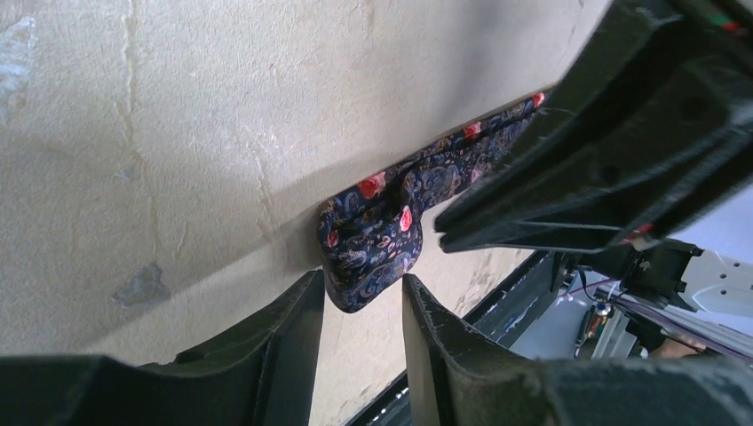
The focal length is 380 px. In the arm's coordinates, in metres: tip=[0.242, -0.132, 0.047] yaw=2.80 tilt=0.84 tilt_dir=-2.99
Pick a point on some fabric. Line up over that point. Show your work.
Fabric: at (369, 232)
Spot straight below the gripper: (353, 272)
Error right in the image ~ 0.012 m
Error up in the image ~ 0.011 m
Image right, in the arm's axes = (cos(yaw), sin(yaw)) = (cos(2.80), sin(2.80)) = (-0.942, 0.335)
Image up, in the arm's axes = (-sin(yaw), cos(yaw)) = (-0.335, -0.942)
Move = error right * image right + error up * image up = 0.012 * (-0.942, 0.335) + 0.011 * (-0.335, -0.942) = (-0.015, -0.006) m
New position = tip + move = (0.242, -0.132) + (-0.015, -0.006) = (0.227, -0.138) m
Distance to move = sqrt((-0.015)**2 + (-0.006)**2) = 0.016 m
Lined up to begin with (within 0.02 m)? 0.016 < 0.02, so yes
